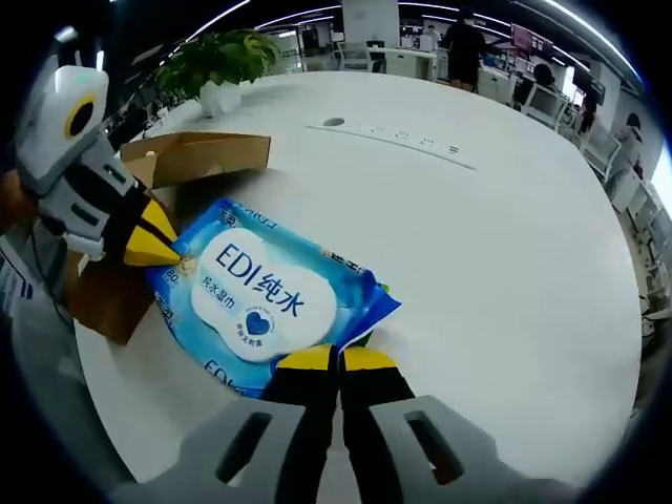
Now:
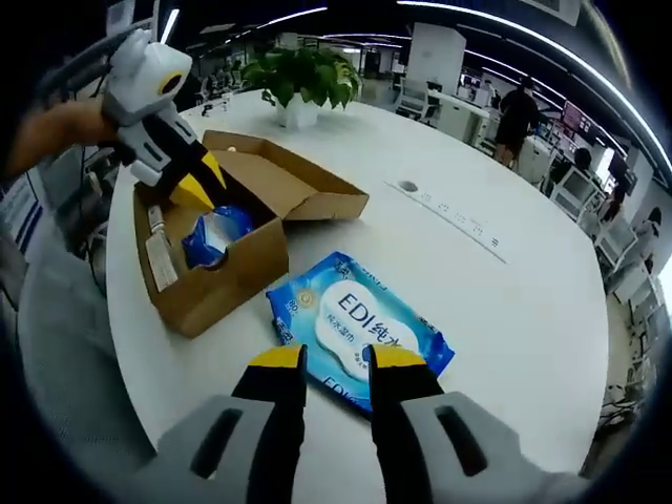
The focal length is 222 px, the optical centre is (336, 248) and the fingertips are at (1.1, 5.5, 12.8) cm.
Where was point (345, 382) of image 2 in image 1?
[231, 366]
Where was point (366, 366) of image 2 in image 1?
[257, 344]
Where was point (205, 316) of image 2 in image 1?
[117, 319]
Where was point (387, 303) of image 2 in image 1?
[284, 246]
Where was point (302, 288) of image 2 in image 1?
[182, 254]
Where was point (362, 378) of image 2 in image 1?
[251, 359]
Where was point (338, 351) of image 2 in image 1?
[217, 323]
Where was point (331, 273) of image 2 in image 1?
[215, 227]
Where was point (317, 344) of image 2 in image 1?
[198, 319]
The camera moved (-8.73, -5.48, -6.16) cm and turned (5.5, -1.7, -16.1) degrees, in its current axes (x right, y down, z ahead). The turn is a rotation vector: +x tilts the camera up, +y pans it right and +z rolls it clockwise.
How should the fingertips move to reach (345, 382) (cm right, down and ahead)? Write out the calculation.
Match in image 1: (231, 366)
Lens distortion: too large to triangulate
Depth ≈ 16.6 cm
Right of the camera ≈ 0.8 cm
Down from the camera ≈ 11.6 cm
Offset = (right, down, depth) − fingertips = (0.8, 11.6, 16.6) − (1.1, 5.5, 12.8) = (-0.3, 6.1, 3.8) cm
Is that point where the fingertips would close? no
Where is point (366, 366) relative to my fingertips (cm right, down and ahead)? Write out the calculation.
Match in image 1: (257, 344)
Lens distortion: too large to triangulate
Depth ≈ 17.4 cm
Right of the camera ≈ 2.7 cm
Down from the camera ≈ 10.5 cm
Offset = (right, down, depth) − fingertips = (2.7, 10.5, 17.4) − (1.1, 5.5, 12.8) = (1.6, 5.0, 4.6) cm
Is that point where the fingertips would close? no
